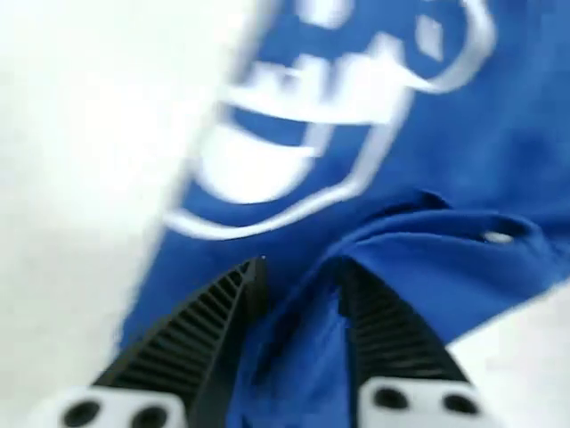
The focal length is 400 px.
* **range to the point at [138, 112]:** 5.4 inches
* **range to the point at [185, 371]:** 3.4 inches
* **range to the point at [178, 312]:** 4.1 inches
* **range to the point at [149, 361]:** 3.4 inches
